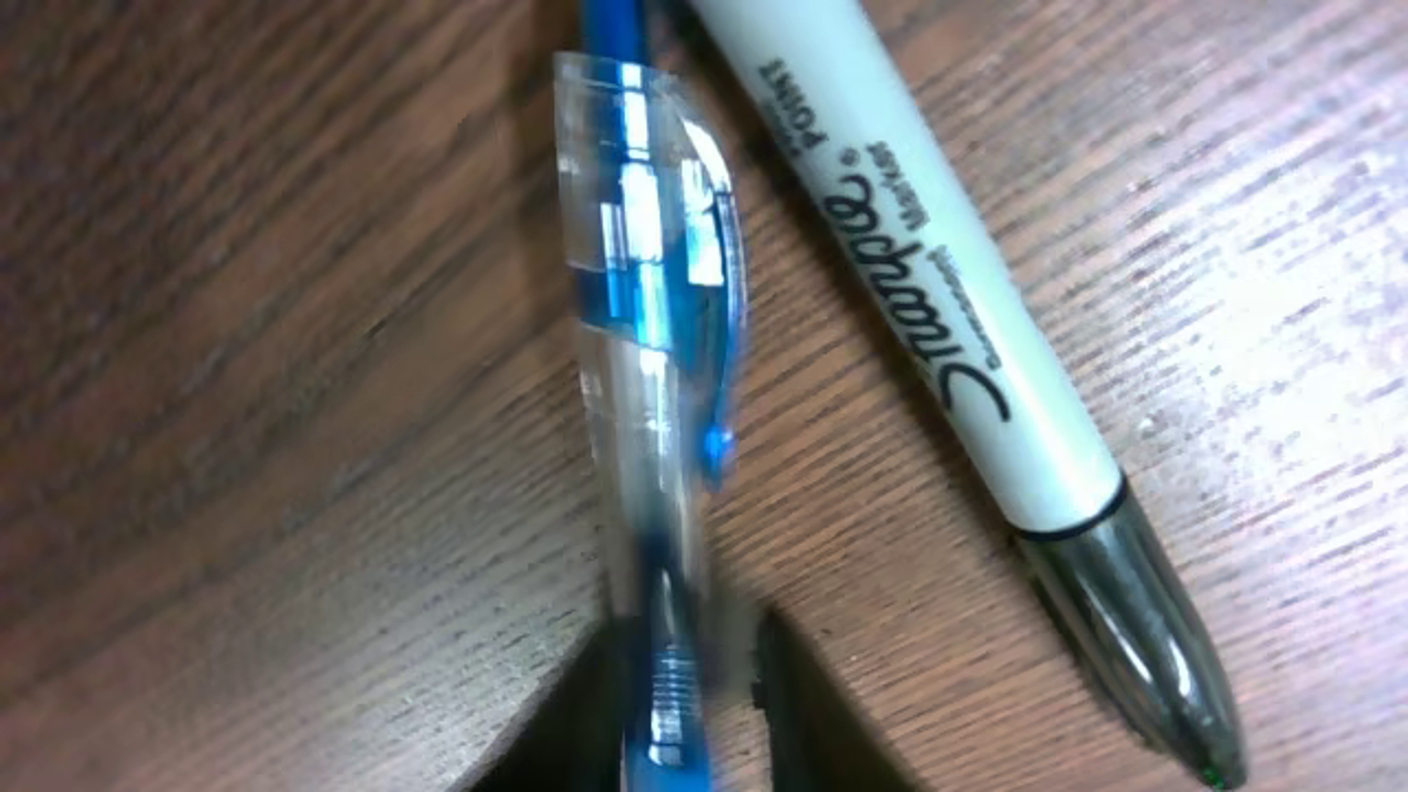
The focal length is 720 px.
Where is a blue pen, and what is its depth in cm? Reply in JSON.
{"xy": [652, 240], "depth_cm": 7.1}
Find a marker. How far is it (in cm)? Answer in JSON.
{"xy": [804, 47], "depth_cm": 5.7}
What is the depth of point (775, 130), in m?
0.062
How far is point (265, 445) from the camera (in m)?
0.088
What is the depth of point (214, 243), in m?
0.078
